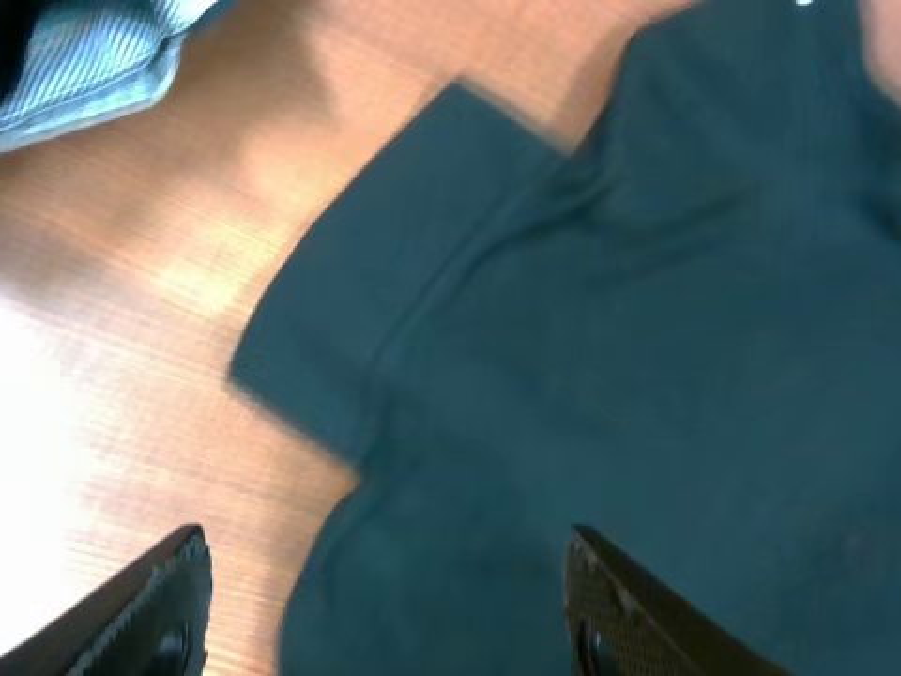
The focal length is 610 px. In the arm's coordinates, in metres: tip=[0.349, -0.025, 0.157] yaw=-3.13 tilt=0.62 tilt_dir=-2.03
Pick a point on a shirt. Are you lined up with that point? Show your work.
Shirt: at (691, 338)
Going straight down, the gripper lands at: (265, 451)
Gap right in the image ≈ 0.224 m
Gap up in the image ≈ 0.055 m
Image right, in the arm's axes = (cos(yaw), sin(yaw)) = (cos(-3.13), sin(-3.13)) = (-1.000, -0.012)
Image up, in the arm's axes = (-sin(yaw), cos(yaw)) = (0.012, -1.000)
Move = gap right · image right + gap up · image up = 0.224 · (-1.000, -0.012) + 0.055 · (0.012, -1.000) = (-0.223, -0.058) m
Goal = tip + move = (0.349, -0.025) + (-0.223, -0.058) = (0.126, -0.083) m
Distance to move = √((-0.223)² + (-0.058)²) = 0.230 m
Lined up (within 0.02 m)? 0.230 ≥ 0.02, so no
